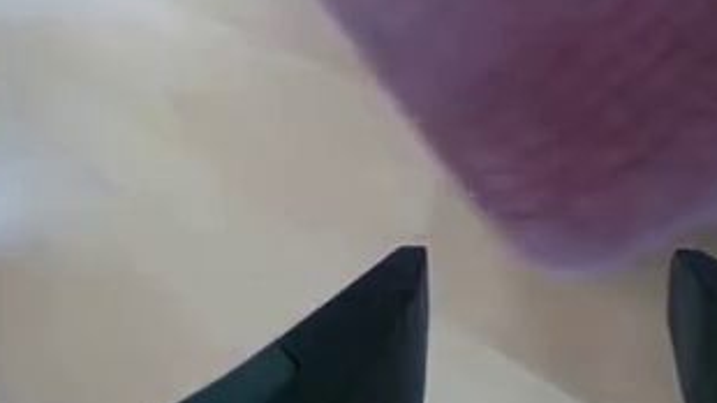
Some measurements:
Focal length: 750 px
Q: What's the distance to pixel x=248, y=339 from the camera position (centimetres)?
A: About 24.1 cm.
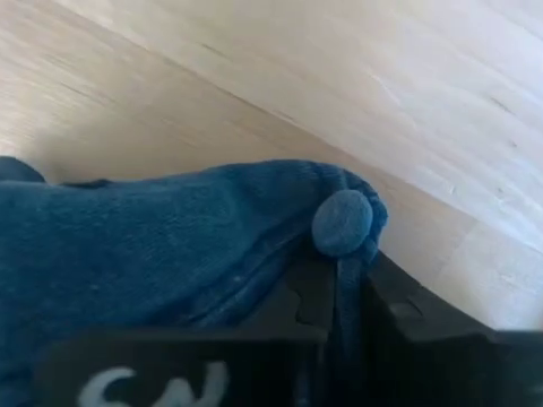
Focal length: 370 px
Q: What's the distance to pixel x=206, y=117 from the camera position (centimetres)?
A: About 9.1 cm.
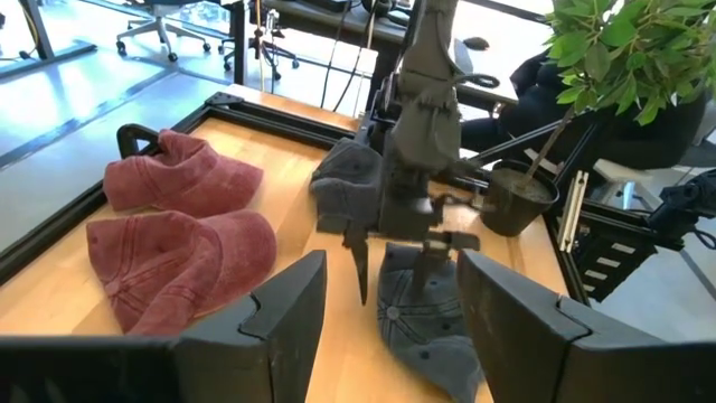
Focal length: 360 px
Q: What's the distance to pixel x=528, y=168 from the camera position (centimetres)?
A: About 66.2 cm.
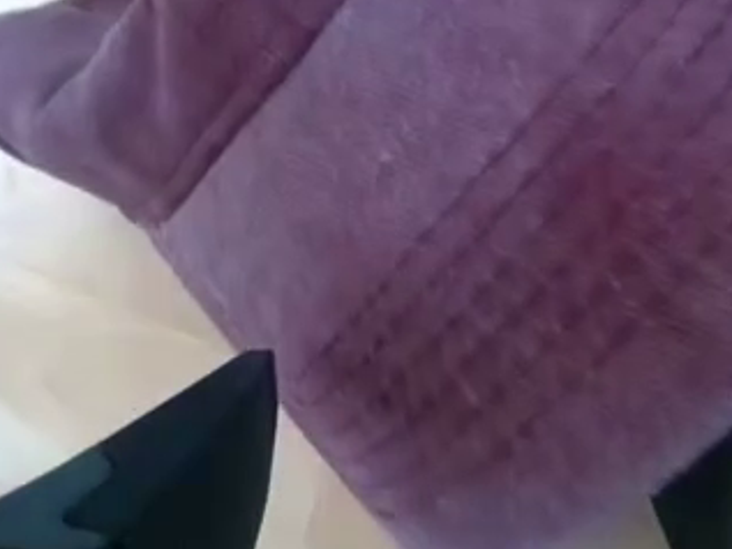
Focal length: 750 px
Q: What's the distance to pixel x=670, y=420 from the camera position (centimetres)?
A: About 8.2 cm.
